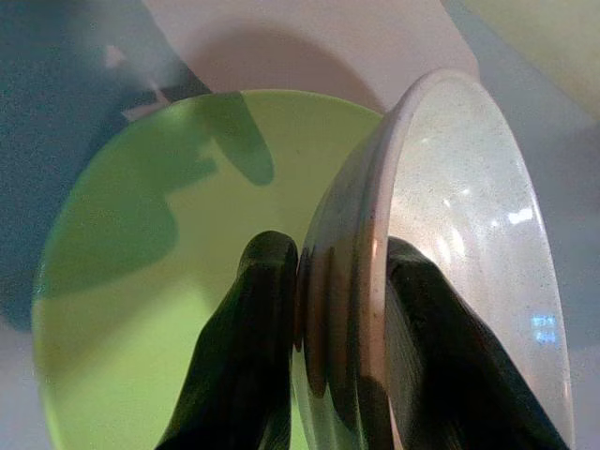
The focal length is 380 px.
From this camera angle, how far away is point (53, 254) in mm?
102

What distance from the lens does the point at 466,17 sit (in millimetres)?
299

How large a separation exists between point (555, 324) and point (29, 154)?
0.736 feet

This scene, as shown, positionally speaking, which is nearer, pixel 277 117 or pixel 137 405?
pixel 137 405

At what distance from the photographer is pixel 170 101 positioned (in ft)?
0.459

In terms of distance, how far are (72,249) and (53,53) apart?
6.6cm

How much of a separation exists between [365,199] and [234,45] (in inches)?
4.72

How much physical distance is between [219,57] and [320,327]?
0.125m

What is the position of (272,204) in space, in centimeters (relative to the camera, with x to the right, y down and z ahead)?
(-1.1, -0.6, 14.6)

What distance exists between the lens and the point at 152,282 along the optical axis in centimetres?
11.7

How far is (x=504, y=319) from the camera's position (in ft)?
0.607

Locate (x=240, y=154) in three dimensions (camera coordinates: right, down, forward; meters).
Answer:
(-0.022, -0.025, 0.142)

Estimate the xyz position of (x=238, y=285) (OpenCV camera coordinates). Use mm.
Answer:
(-12, 12, 73)

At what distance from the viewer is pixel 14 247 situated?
0.105 meters

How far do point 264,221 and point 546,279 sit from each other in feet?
0.462

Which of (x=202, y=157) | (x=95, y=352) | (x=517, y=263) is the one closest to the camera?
(x=95, y=352)

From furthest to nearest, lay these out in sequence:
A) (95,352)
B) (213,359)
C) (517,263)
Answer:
1. (517,263)
2. (95,352)
3. (213,359)

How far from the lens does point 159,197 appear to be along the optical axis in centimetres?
12.2

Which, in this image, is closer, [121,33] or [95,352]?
[95,352]

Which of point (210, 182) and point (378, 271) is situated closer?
point (378, 271)

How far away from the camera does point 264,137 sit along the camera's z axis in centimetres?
14.9

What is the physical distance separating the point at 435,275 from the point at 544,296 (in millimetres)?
142

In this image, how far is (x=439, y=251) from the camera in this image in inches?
7.02
